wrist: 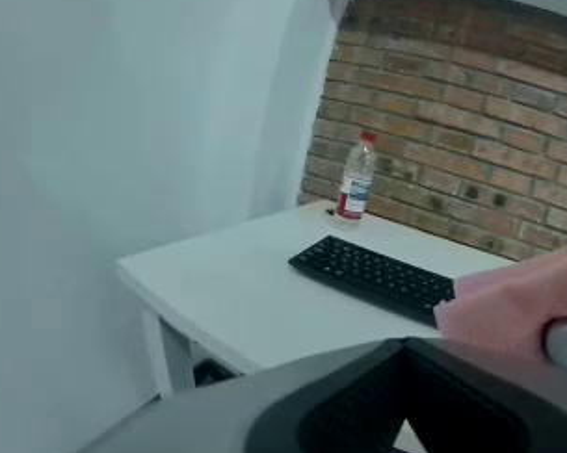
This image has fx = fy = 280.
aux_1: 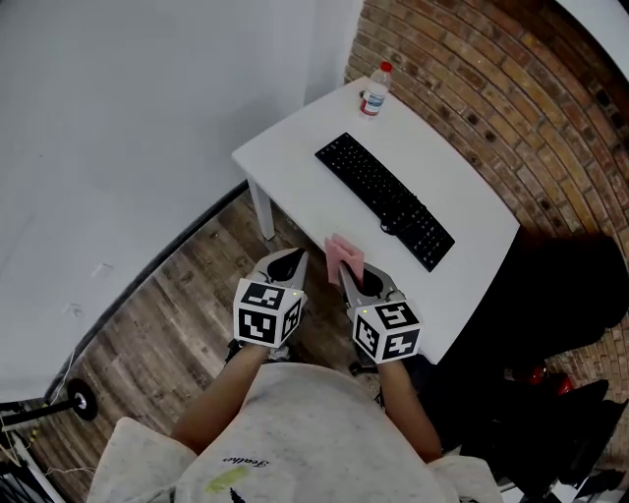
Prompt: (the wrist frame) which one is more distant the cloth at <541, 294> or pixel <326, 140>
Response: pixel <326, 140>

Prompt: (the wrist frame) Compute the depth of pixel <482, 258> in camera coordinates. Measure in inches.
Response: 22.3

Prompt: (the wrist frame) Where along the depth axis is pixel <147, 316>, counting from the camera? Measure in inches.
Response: 16.0

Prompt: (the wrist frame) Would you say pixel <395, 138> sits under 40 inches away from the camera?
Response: yes

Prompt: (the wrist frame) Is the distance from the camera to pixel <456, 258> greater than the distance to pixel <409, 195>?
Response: no

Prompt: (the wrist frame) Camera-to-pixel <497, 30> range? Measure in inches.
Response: 18.7

